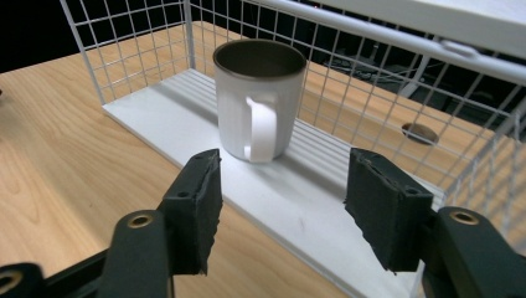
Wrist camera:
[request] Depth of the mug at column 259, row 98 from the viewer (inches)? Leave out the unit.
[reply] 8.6
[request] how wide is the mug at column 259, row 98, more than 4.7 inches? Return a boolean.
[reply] False
